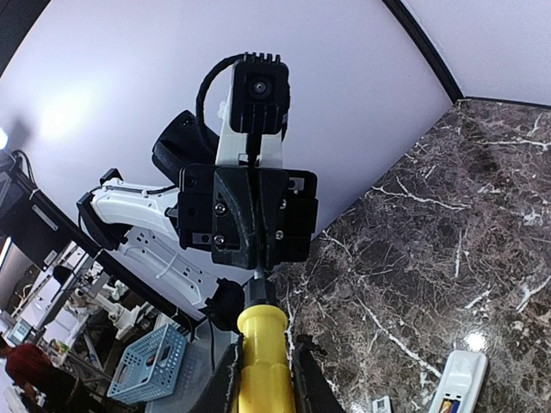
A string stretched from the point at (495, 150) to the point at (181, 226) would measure 54.9 centimetres.
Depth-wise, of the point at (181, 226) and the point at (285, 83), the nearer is the point at (285, 83).
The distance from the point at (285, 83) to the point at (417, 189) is 47.1 centimetres.
